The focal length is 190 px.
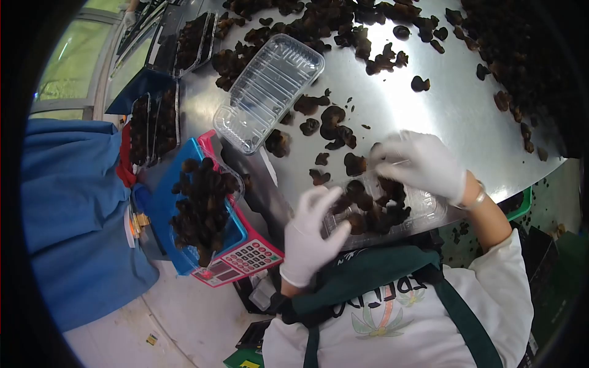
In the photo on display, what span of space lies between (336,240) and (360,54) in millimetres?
350

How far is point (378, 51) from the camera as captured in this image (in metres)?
0.289

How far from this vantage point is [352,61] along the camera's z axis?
31.0 cm

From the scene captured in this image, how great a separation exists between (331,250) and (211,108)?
42.7 cm

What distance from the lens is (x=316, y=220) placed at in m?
0.271

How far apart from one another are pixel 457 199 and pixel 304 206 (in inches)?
8.70

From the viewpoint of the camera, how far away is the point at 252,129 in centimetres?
35.4

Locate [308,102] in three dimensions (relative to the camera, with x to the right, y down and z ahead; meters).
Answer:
(0.001, -0.164, 0.342)

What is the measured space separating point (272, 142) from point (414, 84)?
0.313 metres

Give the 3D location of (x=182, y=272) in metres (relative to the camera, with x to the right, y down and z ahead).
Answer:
(-0.330, 0.225, 0.377)

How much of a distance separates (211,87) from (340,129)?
35.6 cm

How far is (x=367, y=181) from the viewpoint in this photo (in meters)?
0.338

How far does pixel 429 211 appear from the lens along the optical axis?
314mm

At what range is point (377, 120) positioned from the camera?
0.325 metres

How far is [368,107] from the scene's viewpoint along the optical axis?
31.9 cm

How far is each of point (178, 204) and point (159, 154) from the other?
0.978 feet

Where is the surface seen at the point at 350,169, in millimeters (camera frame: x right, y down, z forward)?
(77, -31, 339)

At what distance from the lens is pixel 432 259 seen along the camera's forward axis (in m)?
0.206
